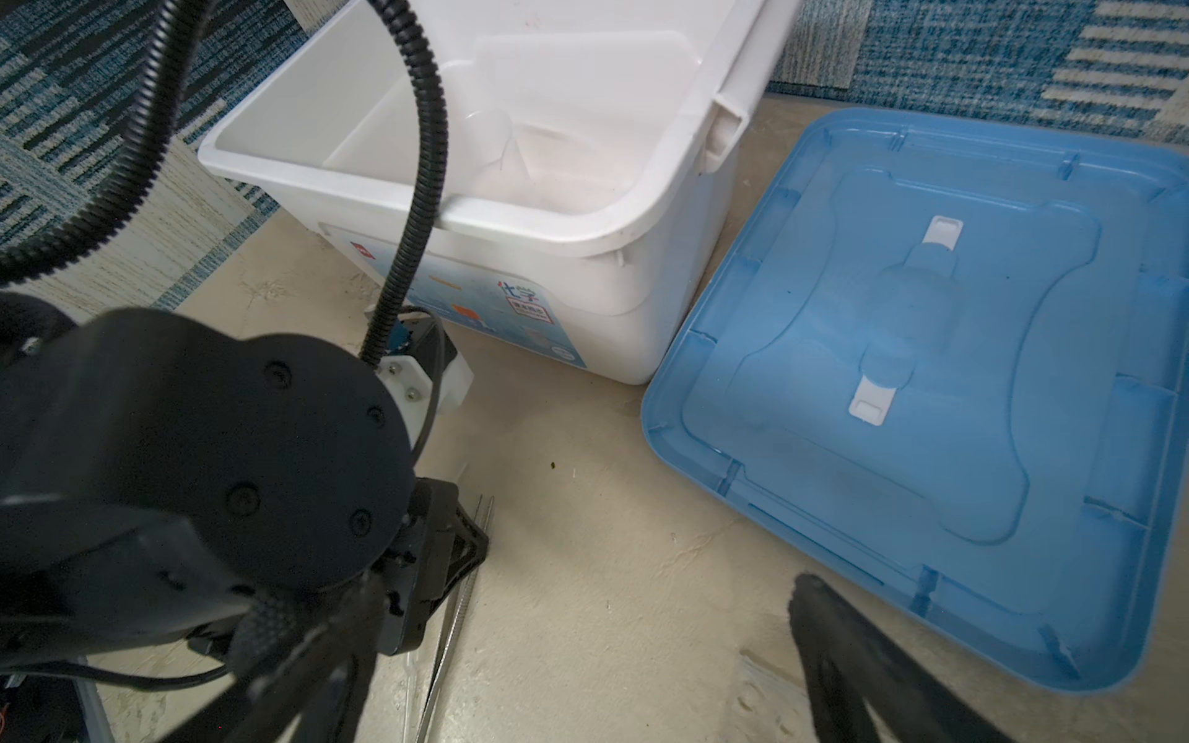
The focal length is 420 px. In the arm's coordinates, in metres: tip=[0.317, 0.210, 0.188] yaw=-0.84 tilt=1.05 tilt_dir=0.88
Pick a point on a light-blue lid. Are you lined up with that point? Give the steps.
Light-blue lid: pixel (918, 385)
Spot straight below the gripper: (660, 630)
Offset right in the picture ~ 0.170 m
Offset up in the picture ~ 0.118 m
Picture right, in the arm's axes = (cos(yaw), sin(yaw)) = (cos(-0.84), sin(-0.84)) = (0.667, -0.745)
Picture up, in the arm's axes = (-sin(yaw), cos(yaw)) = (0.745, 0.667)
Move = offset right * picture right + offset up * picture up = 0.170 * (0.667, -0.745) + 0.118 * (0.745, 0.667) = (0.201, -0.048) m
Goal = tip + move = (0.317, 0.210) + (0.201, -0.048) = (0.518, 0.162) m
Distance to move = sqrt(0.201**2 + (-0.048)**2) = 0.207 m
Lined up (within 0.02 m)? 0.207 >= 0.02, so no
